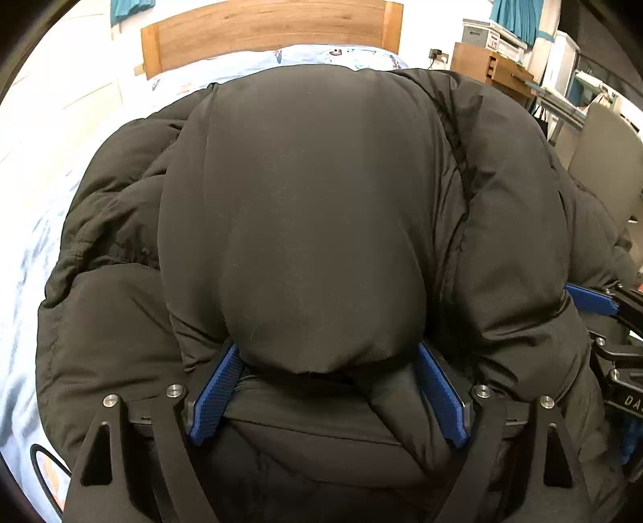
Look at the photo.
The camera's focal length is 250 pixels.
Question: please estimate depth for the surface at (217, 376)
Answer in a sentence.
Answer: The surface at (217, 376) lies at roughly 8.3 centimeters from the camera.

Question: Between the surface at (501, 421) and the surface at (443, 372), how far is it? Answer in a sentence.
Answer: The distance of the surface at (443, 372) from the surface at (501, 421) is about 3.2 centimeters.

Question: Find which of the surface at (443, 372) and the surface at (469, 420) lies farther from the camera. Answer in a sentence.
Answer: Of the surface at (443, 372) and the surface at (469, 420), the camera is farther from the surface at (443, 372).

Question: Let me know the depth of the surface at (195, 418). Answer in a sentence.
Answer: The camera sees the surface at (195, 418) at a depth of 6.4 centimeters.

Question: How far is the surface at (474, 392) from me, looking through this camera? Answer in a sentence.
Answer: From the viewpoint of this photo, the surface at (474, 392) is 7.1 centimeters away.

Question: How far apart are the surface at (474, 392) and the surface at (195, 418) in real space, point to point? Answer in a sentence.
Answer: Taking depth into account, the surface at (474, 392) and the surface at (195, 418) are 9.8 centimeters apart.

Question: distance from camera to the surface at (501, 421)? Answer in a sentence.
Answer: Along the camera's viewing axis, the surface at (501, 421) is 5.6 centimeters out.

